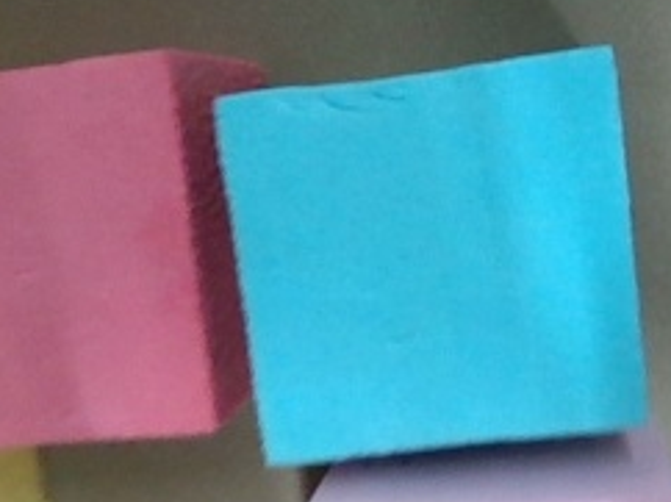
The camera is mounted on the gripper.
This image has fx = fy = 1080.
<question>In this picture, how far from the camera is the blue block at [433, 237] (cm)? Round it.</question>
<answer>About 16 centimetres from the camera.</answer>
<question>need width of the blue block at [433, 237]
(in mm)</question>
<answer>My estimate is 59 millimetres.</answer>
